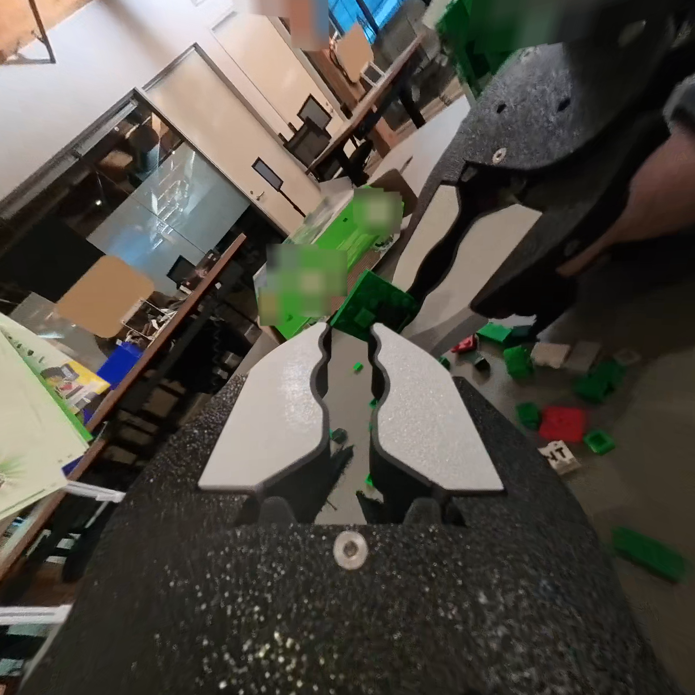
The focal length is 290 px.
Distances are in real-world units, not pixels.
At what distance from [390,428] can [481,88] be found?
28.2 cm

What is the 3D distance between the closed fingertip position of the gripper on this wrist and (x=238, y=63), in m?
5.059

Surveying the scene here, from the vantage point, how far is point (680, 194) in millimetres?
106

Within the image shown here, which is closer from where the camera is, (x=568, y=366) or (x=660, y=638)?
(x=660, y=638)

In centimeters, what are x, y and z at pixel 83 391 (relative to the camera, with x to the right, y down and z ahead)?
(-29.6, 5.0, 32.7)

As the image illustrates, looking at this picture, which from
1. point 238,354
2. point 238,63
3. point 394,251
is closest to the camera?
point 394,251

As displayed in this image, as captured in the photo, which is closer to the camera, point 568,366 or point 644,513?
point 644,513

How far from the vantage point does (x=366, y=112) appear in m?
2.155

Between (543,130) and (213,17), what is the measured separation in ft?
17.192

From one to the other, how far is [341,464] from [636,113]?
0.760 feet

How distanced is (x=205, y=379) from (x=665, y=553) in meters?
1.747

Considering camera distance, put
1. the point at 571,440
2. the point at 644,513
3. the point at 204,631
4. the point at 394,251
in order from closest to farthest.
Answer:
the point at 204,631, the point at 644,513, the point at 571,440, the point at 394,251

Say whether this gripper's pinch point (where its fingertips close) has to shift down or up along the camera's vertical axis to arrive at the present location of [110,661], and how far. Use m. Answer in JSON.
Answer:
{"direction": "down", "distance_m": 0.051}

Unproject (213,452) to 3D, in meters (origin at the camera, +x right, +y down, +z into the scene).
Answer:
(-0.032, 0.025, 0.070)

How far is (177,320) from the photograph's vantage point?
1.451m

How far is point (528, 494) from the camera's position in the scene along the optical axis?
0.203 ft

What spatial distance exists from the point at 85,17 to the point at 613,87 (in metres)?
4.861

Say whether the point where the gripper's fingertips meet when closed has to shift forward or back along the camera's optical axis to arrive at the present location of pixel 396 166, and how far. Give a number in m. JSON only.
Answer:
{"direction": "forward", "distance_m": 0.491}

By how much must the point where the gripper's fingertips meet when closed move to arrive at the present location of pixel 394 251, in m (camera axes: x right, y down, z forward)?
(0.063, -0.120, 0.248)

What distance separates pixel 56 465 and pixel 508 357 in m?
0.401

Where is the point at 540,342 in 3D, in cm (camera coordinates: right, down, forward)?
(11.4, -0.3, 17.2)

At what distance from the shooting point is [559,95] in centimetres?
10.2

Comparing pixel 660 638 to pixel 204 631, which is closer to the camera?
pixel 204 631

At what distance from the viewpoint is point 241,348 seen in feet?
6.619

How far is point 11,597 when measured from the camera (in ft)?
4.199

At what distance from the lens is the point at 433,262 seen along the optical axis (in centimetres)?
14.8

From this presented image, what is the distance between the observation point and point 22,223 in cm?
276.6
